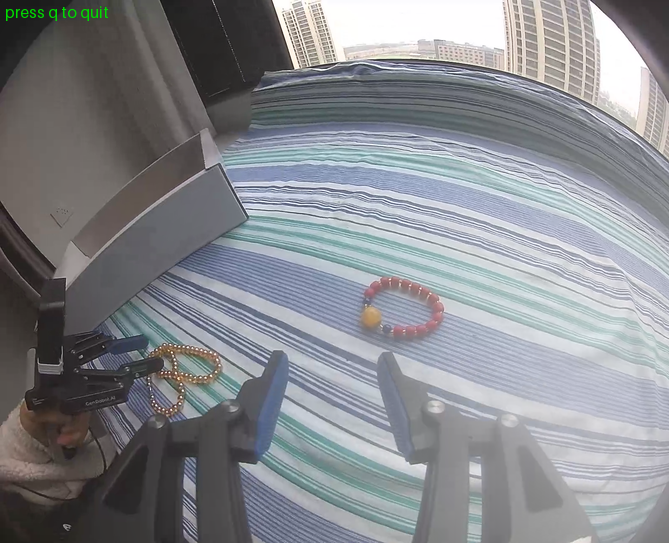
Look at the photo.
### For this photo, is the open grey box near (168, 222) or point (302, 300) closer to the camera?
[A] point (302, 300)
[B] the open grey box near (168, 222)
A

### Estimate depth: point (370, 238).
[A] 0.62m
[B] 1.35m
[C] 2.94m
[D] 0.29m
D

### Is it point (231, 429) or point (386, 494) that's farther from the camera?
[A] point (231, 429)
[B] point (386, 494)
B

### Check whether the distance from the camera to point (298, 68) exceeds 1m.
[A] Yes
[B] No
B

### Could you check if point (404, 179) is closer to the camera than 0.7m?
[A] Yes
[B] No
A

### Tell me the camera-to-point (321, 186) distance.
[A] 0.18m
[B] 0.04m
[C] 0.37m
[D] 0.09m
C

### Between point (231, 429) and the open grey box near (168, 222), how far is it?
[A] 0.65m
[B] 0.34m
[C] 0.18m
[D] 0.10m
B

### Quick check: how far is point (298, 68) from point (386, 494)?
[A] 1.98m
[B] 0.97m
B

